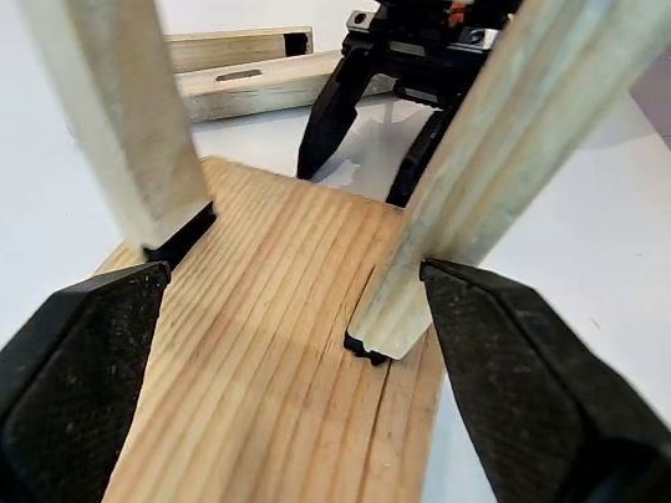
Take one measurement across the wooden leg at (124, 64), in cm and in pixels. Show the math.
Physical size ≈ 3.4 cm
Edge pixels: (59, 92), (166, 47)
Size in pixels = √((166 − 59)² + (92 − 47)²) = 116 px
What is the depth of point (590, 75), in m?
0.06
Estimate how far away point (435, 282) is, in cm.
9.2
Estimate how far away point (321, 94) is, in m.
0.21
